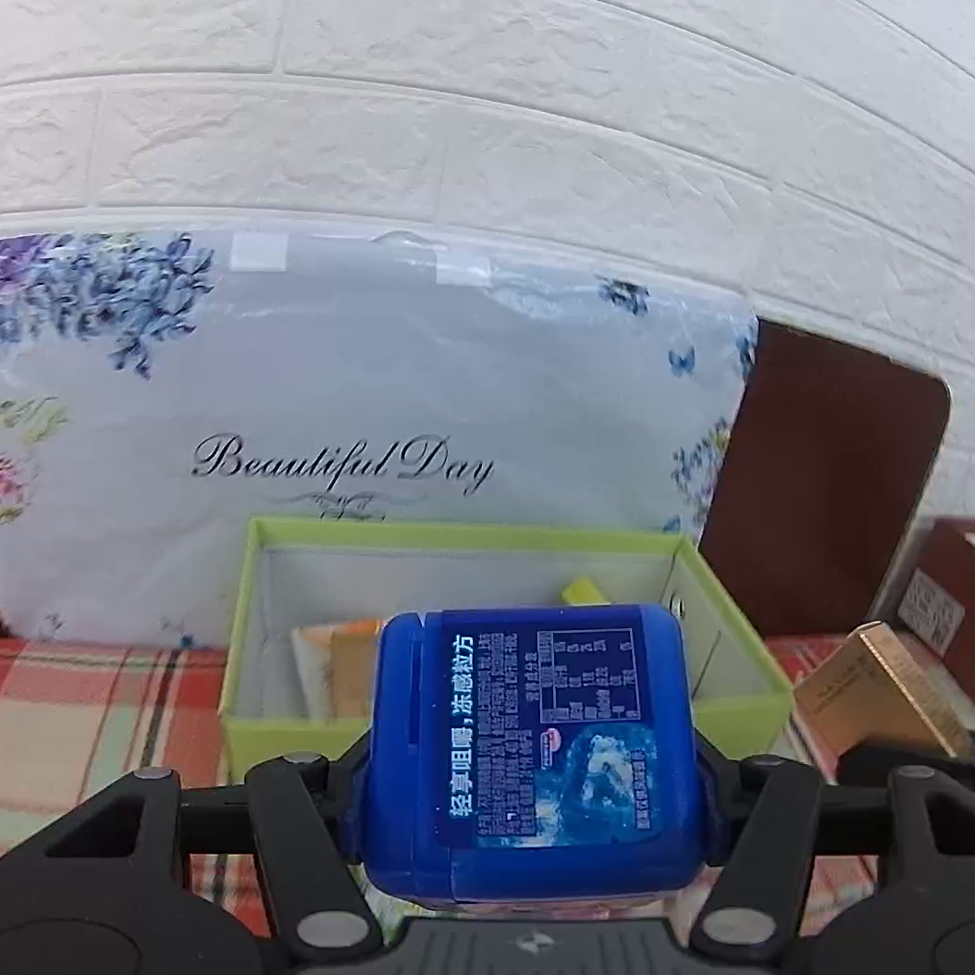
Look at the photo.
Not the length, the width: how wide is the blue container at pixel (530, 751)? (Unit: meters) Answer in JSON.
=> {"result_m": 0.052}
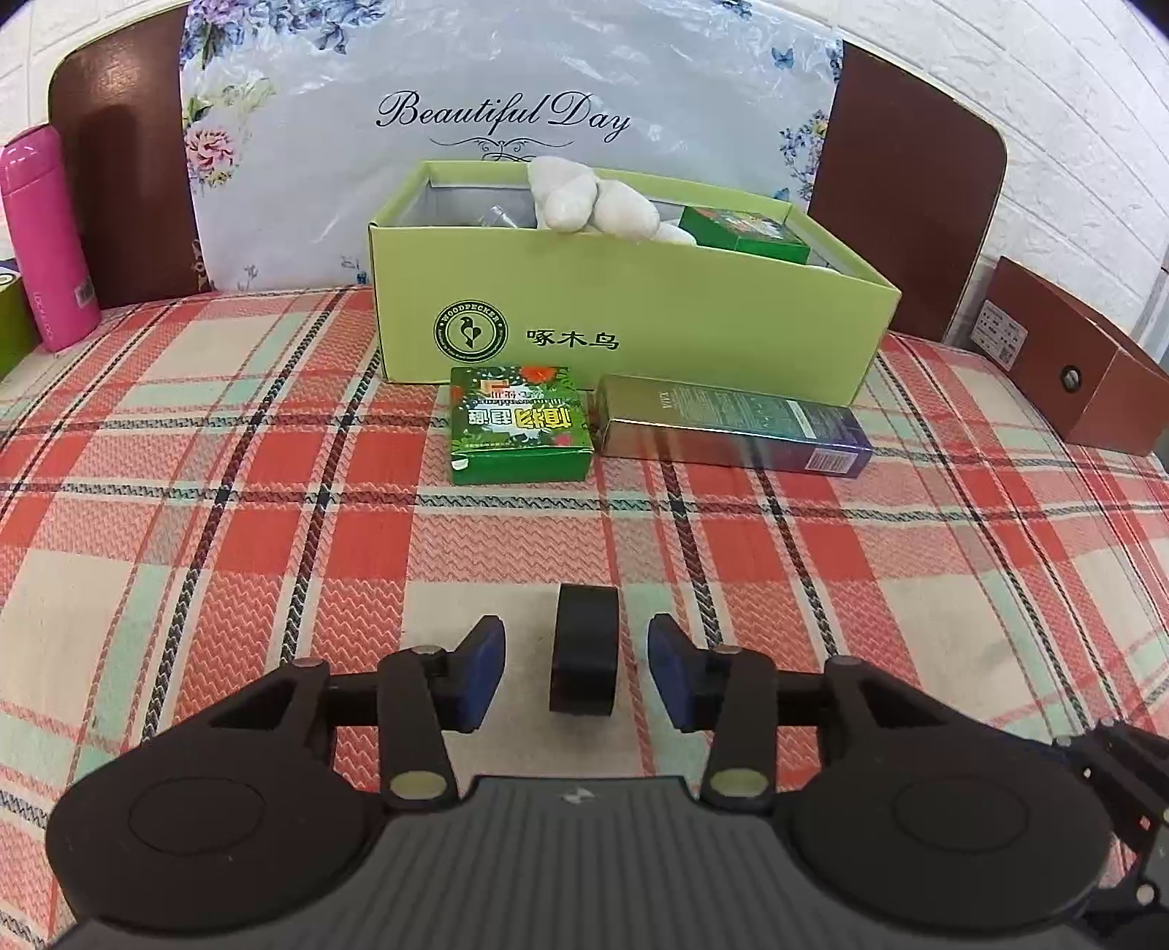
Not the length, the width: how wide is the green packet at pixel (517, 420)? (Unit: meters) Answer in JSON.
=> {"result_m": 0.058}
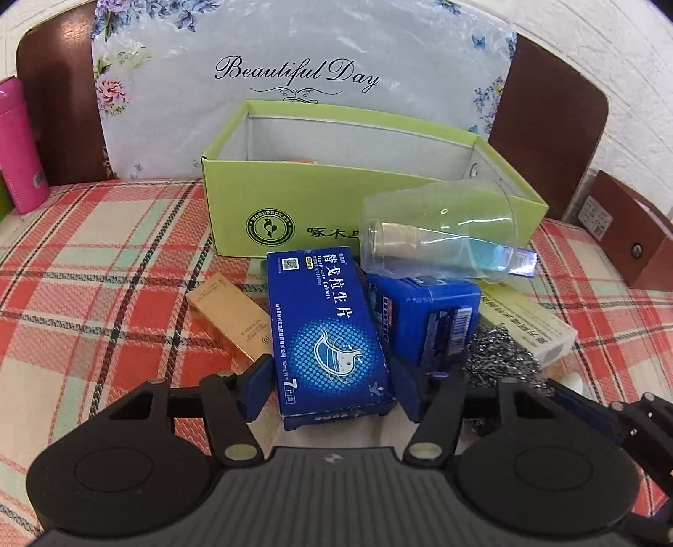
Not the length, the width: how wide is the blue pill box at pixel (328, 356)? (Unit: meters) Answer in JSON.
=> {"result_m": 0.055}
